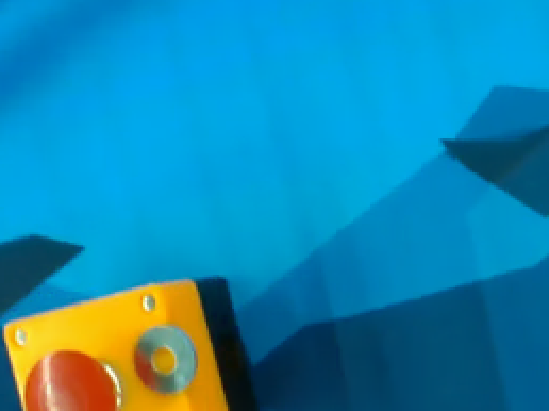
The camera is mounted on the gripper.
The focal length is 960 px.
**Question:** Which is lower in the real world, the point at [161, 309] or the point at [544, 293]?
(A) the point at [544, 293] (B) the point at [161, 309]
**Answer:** A

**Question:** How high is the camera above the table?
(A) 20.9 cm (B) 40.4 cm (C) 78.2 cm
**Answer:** B

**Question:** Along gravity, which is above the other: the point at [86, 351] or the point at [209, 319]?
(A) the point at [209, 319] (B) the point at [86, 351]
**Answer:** B

